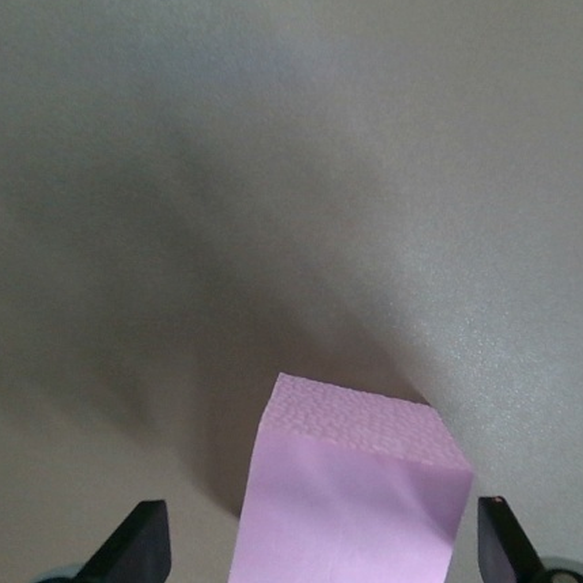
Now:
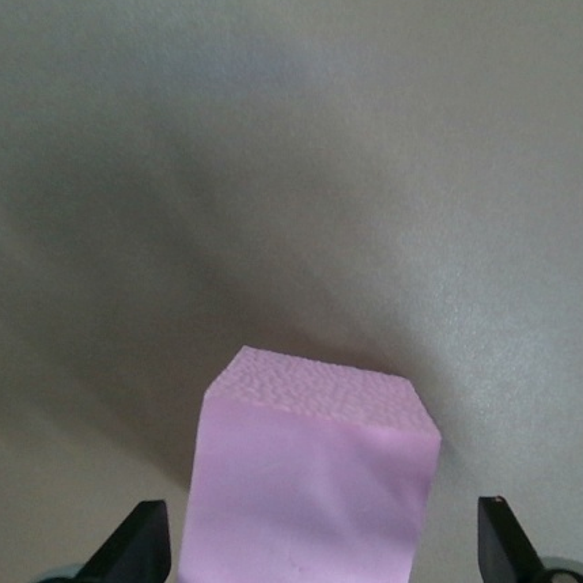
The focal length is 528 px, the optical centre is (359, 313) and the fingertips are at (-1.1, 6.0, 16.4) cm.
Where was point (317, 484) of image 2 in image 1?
[359, 510]
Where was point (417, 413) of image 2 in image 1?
[449, 445]
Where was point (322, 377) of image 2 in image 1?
[357, 406]
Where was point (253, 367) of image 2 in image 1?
[294, 396]
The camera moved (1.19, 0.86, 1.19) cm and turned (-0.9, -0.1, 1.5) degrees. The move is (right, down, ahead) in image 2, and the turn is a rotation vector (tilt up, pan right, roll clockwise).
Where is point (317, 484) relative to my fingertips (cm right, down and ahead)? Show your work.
Same point in image 1: (359, 510)
Lens distortion: small
Corrected for the turn = (359, 510) rotated by (0.9, 0.1, -1.5) degrees = (365, 501)
Shift in x = 365 - 317 = 48 px
Pixels from centre = 365 - 359 = 6 px
Depth = (focal length * move right - pixels from centre * move ahead) / shift = (528 * 1.19 - 6 * 1.19) / 48 = (628.32 - 7.14) / 48 = 621.18 / 48 = 12.9 cm
Right of the camera = (x - centre x) * depth / focal length = (317 - 359) * 12.9 / 528 = -1.0 cm
Down from the camera = (y - centre y) * depth / focal length = (484 - 313) * 12.9 / 528 = 4.2 cm
Offset = (right, down, depth) - fingertips = (-1.0, 4.2, 12.9) - (-1.1, 6.0, 16.4) = (0.1, -1.8, -3.5) cm
Would the fingertips close on that exact spot? no
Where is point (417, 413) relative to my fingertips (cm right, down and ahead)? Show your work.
Same point in image 1: (449, 445)
Lens distortion: small
Corrected for the turn = (449, 445) rotated by (0.9, 0.1, -1.5) degrees = (453, 434)
Shift in x = 453 - 417 = 36 px
Pixels from centre = 453 - 359 = 94 px
Depth = (focal length * move right - pixels from centre * move ahead) / shift = (528 * 1.19 - 94 * 1.19) / 36 = (628.32 - 111.86) / 36 = 516.46 / 36 = 14.3 cm
Right of the camera = (x - centre x) * depth / focal length = (417 - 359) * 14.3 / 528 = 1.6 cm
Down from the camera = (y - centre y) * depth / focal length = (413 - 313) * 14.3 / 528 = 2.7 cm
Offset = (right, down, depth) - fingertips = (1.6, 2.7, 14.3) - (-1.1, 6.0, 16.4) = (2.7, -3.3, -2.1) cm
Would the fingertips close on that exact spot? no
